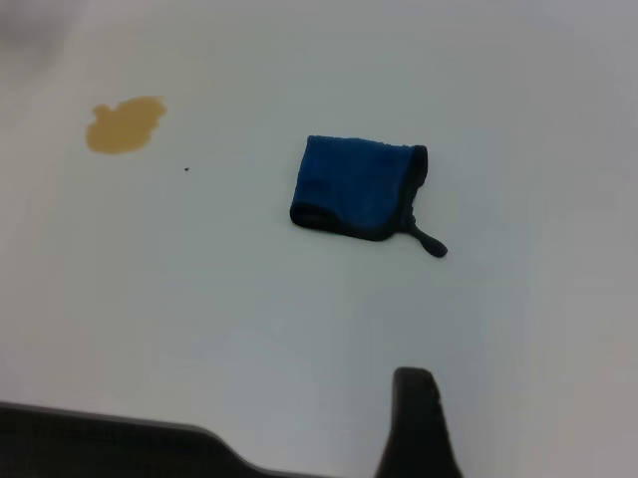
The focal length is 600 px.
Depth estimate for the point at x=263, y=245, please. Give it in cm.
Along the camera's viewing axis, the point at x=263, y=245 is 54.1 cm out.
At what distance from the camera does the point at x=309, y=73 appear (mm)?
The point at x=309, y=73 lies at roughly 656 mm from the camera.
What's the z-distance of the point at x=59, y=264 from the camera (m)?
The camera sees the point at x=59, y=264 at a depth of 0.530 m.
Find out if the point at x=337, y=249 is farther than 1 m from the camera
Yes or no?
no
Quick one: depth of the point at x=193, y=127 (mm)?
Seen from the camera, the point at x=193, y=127 lies at a depth of 614 mm.
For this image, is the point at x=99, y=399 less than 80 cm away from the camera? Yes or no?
yes
